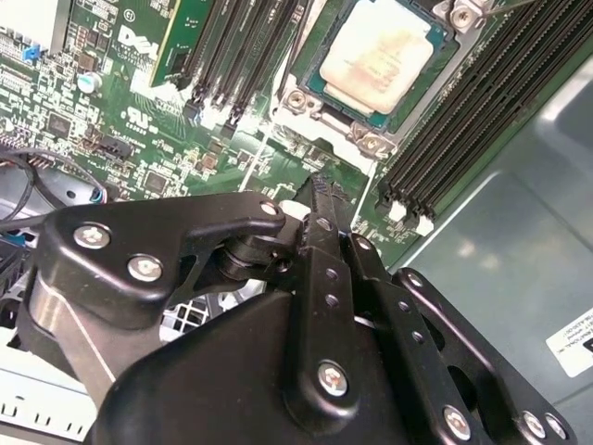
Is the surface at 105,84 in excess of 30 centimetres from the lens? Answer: nope
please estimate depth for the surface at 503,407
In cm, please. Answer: 8.3
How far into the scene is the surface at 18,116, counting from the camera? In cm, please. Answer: 19.9
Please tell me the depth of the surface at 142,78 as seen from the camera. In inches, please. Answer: 7.4
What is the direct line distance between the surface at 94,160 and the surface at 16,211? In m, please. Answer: 0.060
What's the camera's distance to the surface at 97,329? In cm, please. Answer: 6.4
